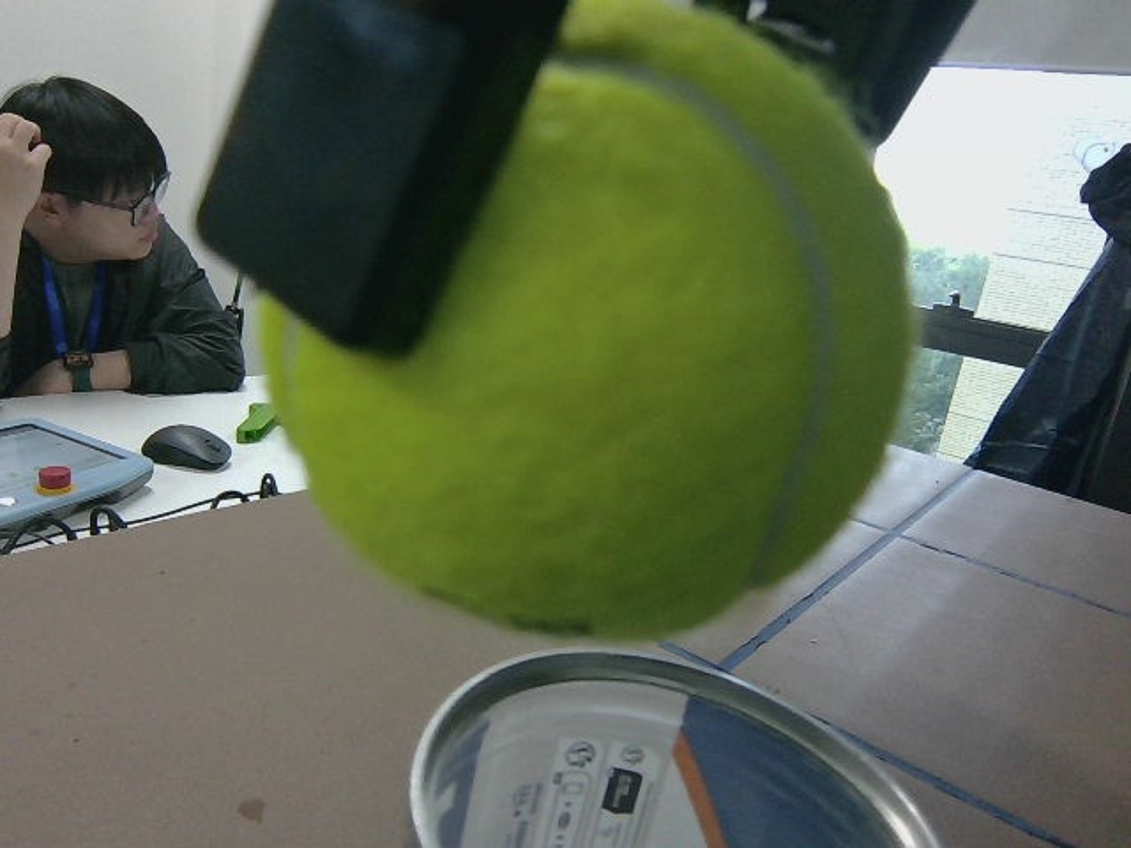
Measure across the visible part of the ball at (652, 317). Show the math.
Physical size ≈ 7.2 cm
Endpoints: (391, 573), (850, 125)
Apparent size = √((850 - 391)² + (573 - 125)²) = 641 px
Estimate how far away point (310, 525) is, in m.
0.67
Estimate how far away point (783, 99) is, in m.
0.09
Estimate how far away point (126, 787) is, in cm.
37.7
